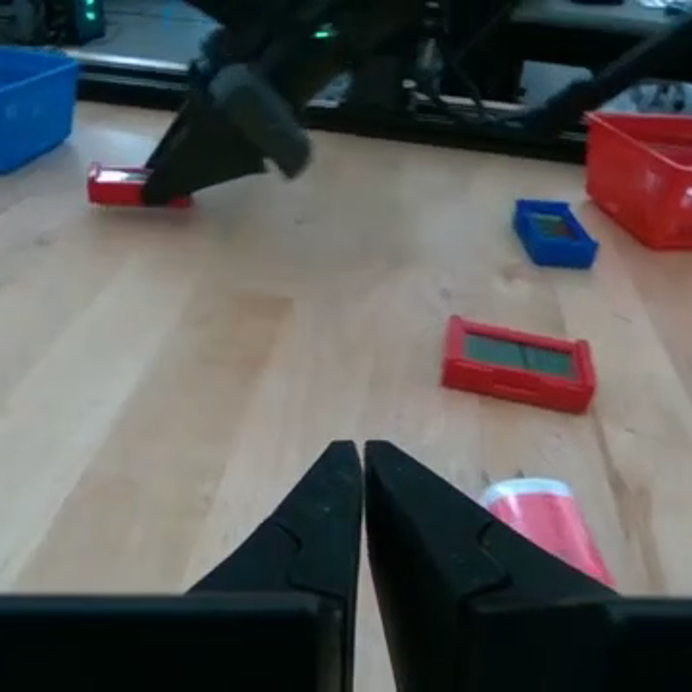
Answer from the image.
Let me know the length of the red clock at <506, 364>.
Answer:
6.2 cm
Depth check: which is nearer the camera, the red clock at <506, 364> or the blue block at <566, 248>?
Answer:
the red clock
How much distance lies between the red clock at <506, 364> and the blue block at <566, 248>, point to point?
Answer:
13.6 cm
